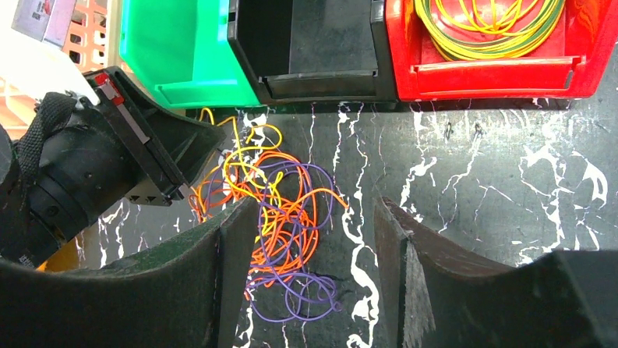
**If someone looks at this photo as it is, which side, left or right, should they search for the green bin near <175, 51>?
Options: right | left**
left

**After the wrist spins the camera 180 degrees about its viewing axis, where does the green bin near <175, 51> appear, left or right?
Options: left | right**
right

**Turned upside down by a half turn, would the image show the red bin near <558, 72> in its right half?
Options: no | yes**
no

